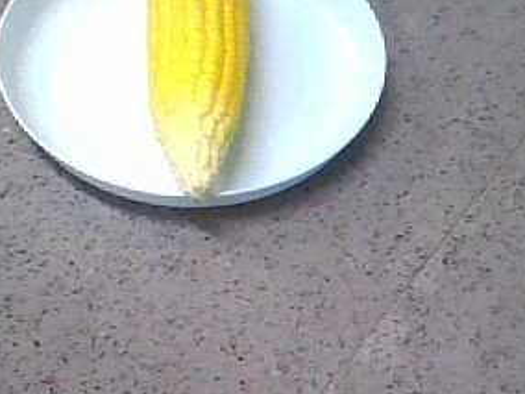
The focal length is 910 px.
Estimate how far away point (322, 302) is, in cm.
37.6
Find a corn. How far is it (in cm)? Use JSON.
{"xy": [196, 37], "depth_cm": 39.2}
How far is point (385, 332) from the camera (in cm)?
37.0
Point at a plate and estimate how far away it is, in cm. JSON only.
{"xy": [69, 43], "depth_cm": 45.1}
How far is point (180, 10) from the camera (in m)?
0.402
